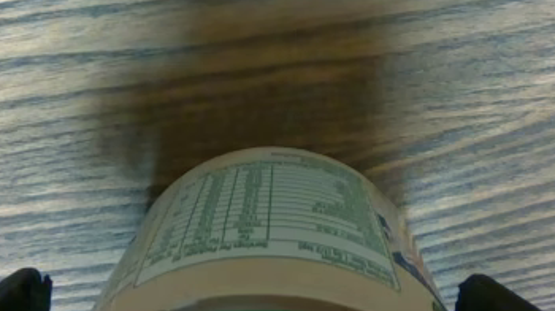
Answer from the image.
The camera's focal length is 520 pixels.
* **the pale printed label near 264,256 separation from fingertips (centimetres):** 2.6
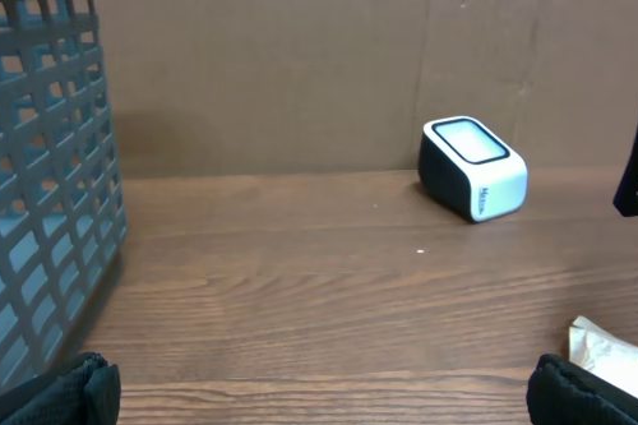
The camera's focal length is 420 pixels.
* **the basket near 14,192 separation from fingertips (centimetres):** 20.4
